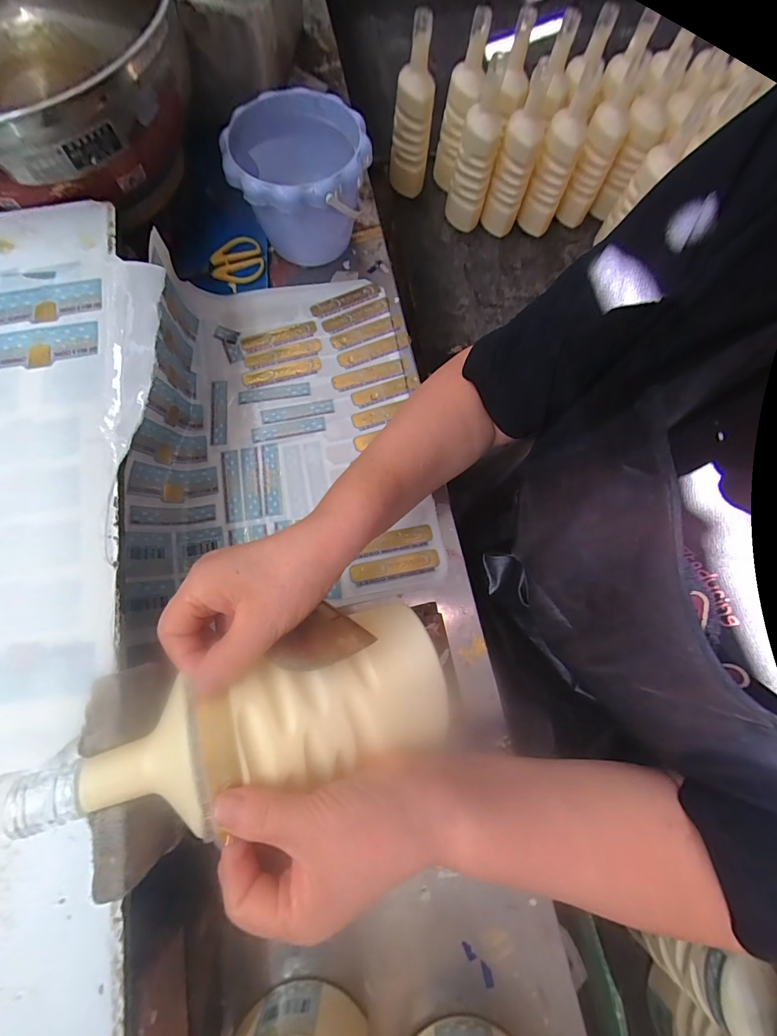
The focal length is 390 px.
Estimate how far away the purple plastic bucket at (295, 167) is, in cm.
44.7
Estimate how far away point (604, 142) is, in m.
0.719
